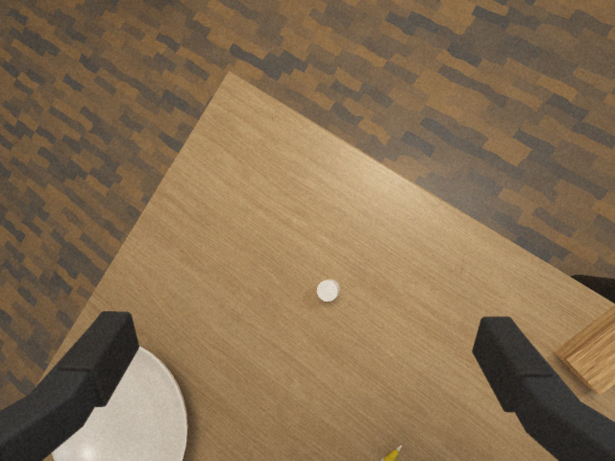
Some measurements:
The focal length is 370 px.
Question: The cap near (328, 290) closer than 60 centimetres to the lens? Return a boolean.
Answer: True

